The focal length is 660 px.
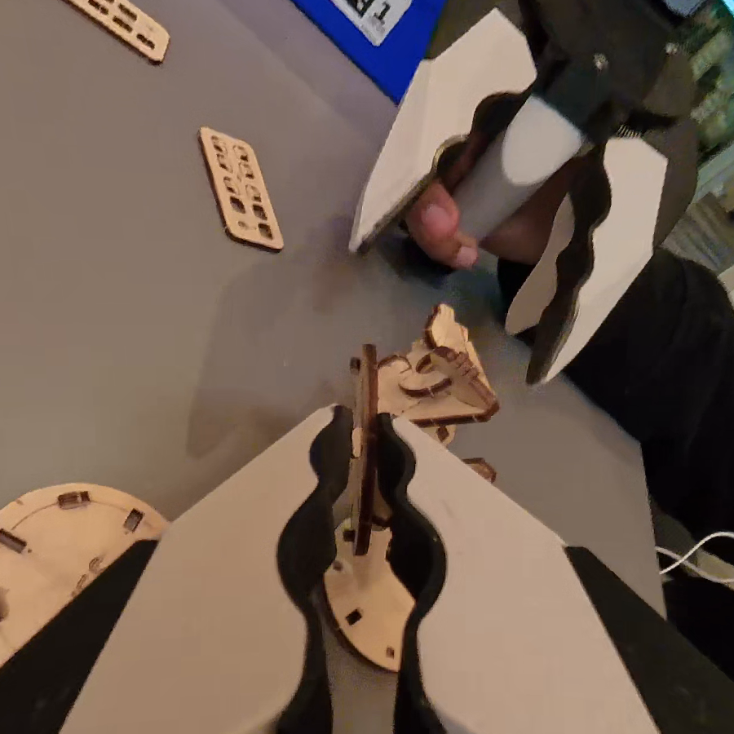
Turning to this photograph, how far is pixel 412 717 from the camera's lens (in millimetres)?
68

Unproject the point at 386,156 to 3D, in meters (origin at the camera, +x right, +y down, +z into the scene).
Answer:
(0.005, -0.055, 0.194)

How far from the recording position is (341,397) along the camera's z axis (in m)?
0.247

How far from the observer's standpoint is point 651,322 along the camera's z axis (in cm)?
36.6

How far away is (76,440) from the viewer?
0.168m

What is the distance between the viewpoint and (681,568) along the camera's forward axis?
387 mm

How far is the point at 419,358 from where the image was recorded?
0.153m

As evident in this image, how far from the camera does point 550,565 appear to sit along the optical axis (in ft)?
0.288

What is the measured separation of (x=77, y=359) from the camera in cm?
18.3

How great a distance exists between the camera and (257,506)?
100mm
